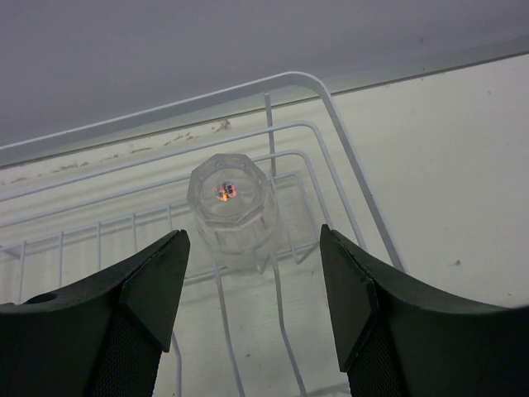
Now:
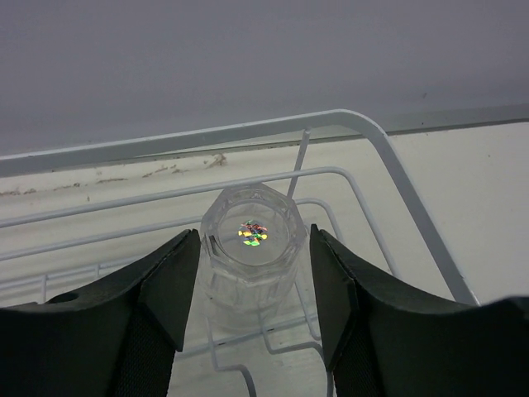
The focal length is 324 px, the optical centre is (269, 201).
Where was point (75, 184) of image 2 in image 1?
[115, 156]
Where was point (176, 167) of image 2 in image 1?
[189, 134]
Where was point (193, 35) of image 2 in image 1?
[183, 21]
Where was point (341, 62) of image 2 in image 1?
[323, 22]
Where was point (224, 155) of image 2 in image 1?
[228, 120]
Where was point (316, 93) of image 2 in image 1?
[307, 54]
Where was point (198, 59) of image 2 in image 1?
[193, 40]
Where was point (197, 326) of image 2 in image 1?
[207, 255]
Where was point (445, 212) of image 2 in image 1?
[434, 151]
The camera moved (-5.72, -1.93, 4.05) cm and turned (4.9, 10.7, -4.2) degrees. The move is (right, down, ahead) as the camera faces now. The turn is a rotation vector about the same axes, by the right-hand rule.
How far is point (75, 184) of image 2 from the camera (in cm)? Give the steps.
Match in image 1: (115, 156)
Lens distortion: small
Without the rotation = (115, 156) rotated by (-4.9, -10.7, 4.2) degrees = (38, 166)
Shift in x = 38 - 75 = -37 px
Pixels from centre = 38 - 269 = -231 px
Depth = (focal length * move right - pixels from centre * move ahead) / shift = (324 * (-5.72) - (-231) * 4.05) / (-37) = (-1853.28 - (-935.55)) / (-37) = -917.73 / (-37) = 24.8 cm
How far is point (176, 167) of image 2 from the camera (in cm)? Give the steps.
Match in image 1: (189, 134)
Lens distortion: small
Without the rotation = (189, 134) rotated by (-4.9, -10.7, 4.2) degrees = (127, 151)
Shift in x = 127 - 176 = -49 px
Pixels from centre = 127 - 269 = -142 px
Depth = (focal length * move right - pixels from centre * move ahead) / shift = (324 * (-5.72) - (-142) * 4.05) / (-49) = (-1853.28 - (-575.1)) / (-49) = -1278.18 / (-49) = 26.1 cm
